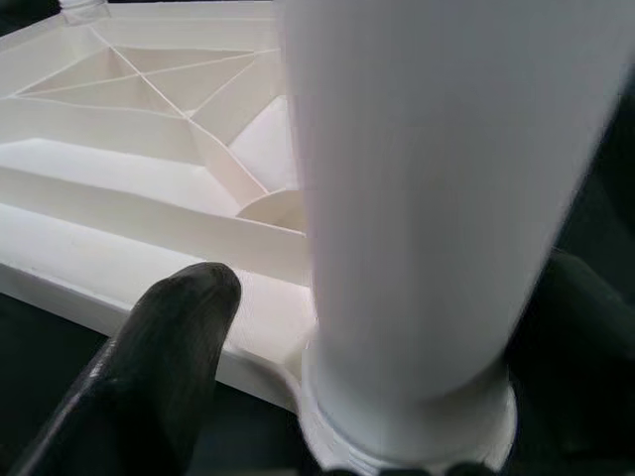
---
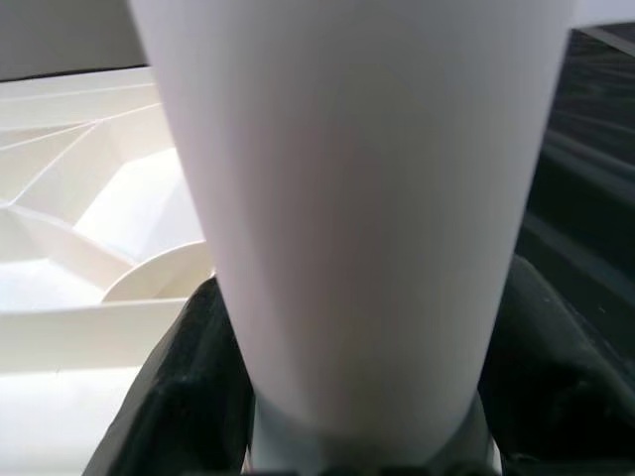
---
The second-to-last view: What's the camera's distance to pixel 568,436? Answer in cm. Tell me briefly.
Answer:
Pixel 568,436 lies at roughly 6.2 centimeters from the camera.
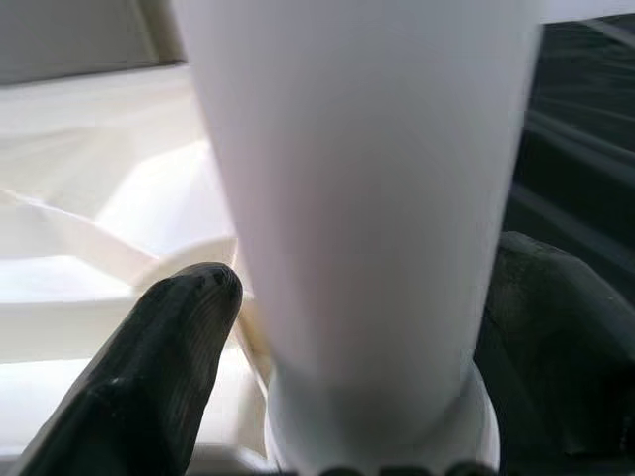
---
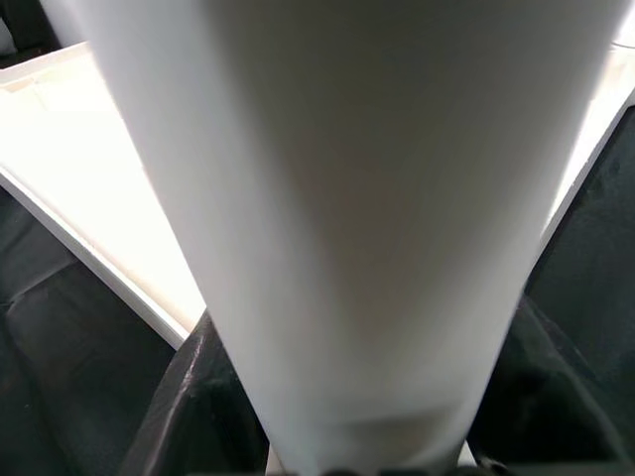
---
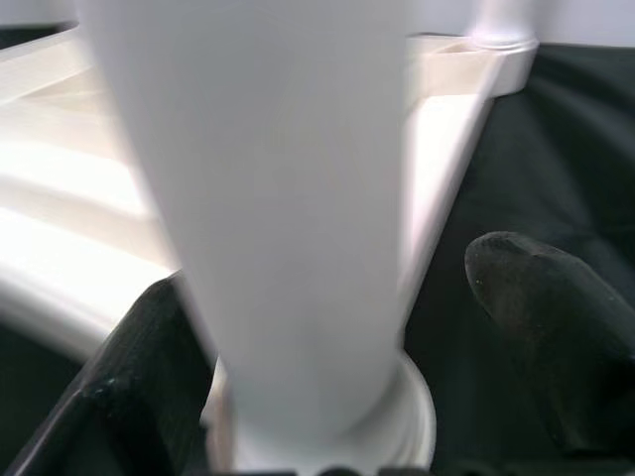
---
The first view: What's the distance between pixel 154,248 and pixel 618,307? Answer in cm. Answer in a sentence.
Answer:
The vector from pixel 154,248 to pixel 618,307 has a length of 15.6 centimeters.
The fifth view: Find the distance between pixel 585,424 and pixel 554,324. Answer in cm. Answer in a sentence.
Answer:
A straight line from pixel 585,424 to pixel 554,324 would be 1.6 centimeters long.
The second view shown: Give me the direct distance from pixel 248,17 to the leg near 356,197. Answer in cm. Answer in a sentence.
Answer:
The segment joining pixel 248,17 and the leg near 356,197 has a length of 2.3 centimeters.
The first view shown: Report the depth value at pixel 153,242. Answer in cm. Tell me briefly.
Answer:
The distance from the camera to pixel 153,242 is 17.1 centimeters.
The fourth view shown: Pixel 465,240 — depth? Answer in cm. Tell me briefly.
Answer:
The distance between the lens and pixel 465,240 is 5.1 centimeters.
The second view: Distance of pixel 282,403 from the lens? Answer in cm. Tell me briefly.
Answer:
The distance from the camera to pixel 282,403 is 5.8 centimeters.
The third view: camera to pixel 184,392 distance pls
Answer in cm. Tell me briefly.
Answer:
In camera coordinates, pixel 184,392 has a depth of 6.5 centimeters.
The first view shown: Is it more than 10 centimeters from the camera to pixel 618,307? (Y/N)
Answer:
N.
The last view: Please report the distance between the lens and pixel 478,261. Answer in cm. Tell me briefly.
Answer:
The z-distance from the camera to pixel 478,261 is 9.6 centimeters.
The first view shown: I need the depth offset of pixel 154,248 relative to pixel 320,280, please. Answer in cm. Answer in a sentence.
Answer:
Subtracting the depth of pixel 320,280 from that of pixel 154,248 gives 10.2 centimeters.
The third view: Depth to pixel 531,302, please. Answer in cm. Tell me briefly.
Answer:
The scene depth at pixel 531,302 is 7.1 centimeters.
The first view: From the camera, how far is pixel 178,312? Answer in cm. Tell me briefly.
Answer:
From the lens, pixel 178,312 is about 6.8 centimeters away.
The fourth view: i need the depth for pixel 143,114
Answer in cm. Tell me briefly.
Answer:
The camera is separated from pixel 143,114 by 4.8 centimeters.
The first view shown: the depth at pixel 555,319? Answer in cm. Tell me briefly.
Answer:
The camera's distance to pixel 555,319 comes out to 6.3 centimeters.
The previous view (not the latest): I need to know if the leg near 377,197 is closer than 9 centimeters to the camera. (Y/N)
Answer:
Y.
